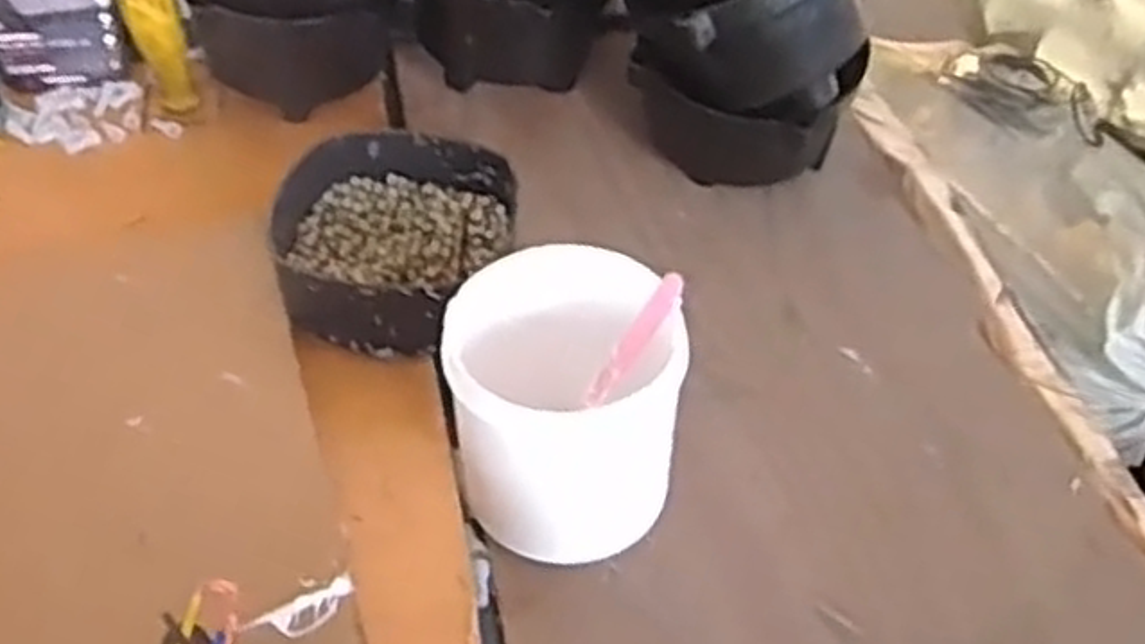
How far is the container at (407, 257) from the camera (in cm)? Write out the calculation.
Edges: (268, 238), (515, 238)
Real size ≈ 12.6 cm
Size in the image = 515 - 268 = 247 px
Focal length ≈ 1180 px
Depth = focal length * real size / size in the image = 1180 * 12.6 / 247 = 60.2 cm
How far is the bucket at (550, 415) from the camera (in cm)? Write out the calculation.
Edges: (564, 244), (564, 567)
Real size ≈ 13.6 cm
Size in the image = 567 - 244 = 323 px
Depth = focal length * real size / size in the image = 1180 * 13.6 / 323 = 49.7 cm
